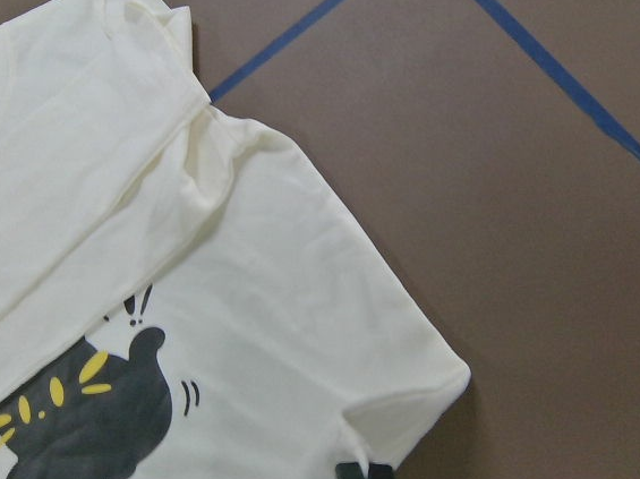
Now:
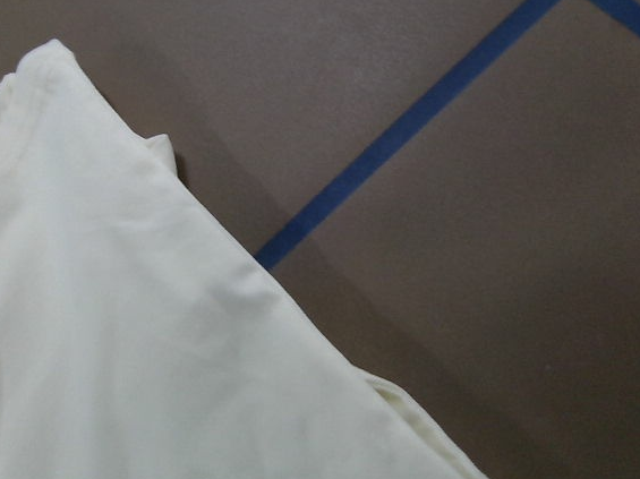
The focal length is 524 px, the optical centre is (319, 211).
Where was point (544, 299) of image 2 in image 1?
[370, 96]
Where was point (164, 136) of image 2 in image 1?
[187, 7]
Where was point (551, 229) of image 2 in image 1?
[380, 62]
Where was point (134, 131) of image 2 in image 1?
[170, 5]
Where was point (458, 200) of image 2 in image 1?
[338, 47]
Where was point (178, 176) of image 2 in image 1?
[191, 30]
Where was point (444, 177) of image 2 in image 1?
[333, 35]
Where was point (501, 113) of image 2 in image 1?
[368, 4]
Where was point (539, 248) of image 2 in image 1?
[373, 72]
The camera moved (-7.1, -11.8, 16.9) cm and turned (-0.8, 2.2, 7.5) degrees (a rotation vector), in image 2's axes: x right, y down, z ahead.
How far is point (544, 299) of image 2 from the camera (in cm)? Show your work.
In image 1: (370, 96)
Lens distortion: small
Without the rotation = (370, 96) rotated by (0.8, -2.2, -7.5) degrees = (334, 84)
Disparity in y = 84 − 299 = -215 px
Pixels from centre = 84 − 211 = -127 px
Depth = (focal length × move down − pixels from centre × move ahead) / disparity = (524 × (-11.8) − (-127) × 16.9) / (-215) = (-6183.2 − (-2146.3)) / (-215) = -4036.9 / (-215) = 18.8 cm
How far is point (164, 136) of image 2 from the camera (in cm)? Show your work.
In image 1: (187, 7)
Lens distortion: small
Without the rotation = (187, 7) rotated by (0.8, -2.2, -7.5) degrees = (138, 17)
Disparity in y = 17 − 136 = -119 px
Pixels from centre = 17 − 211 = -194 px
Depth = (focal length × move down − pixels from centre × move ahead) / disparity = (524 × (-11.8) − (-194) × 16.9) / (-119) = (-6183.2 − (-3278.6)) / (-119) = -2904.6 / (-119) = 24.4 cm
